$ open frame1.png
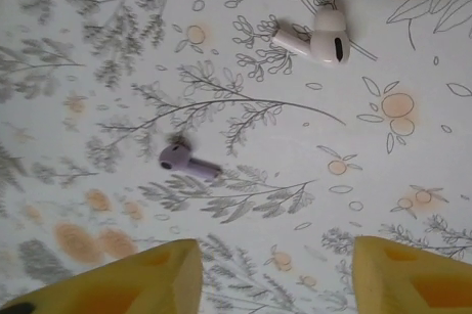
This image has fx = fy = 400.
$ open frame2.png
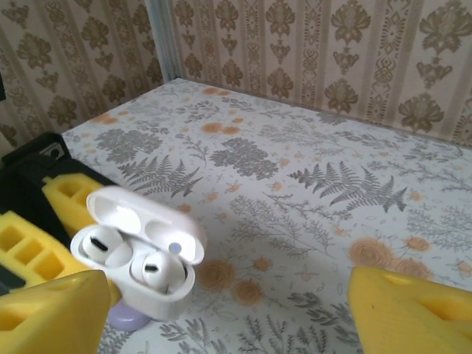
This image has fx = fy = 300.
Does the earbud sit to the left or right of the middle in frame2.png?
Left.
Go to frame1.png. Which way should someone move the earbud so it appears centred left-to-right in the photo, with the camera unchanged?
Left.
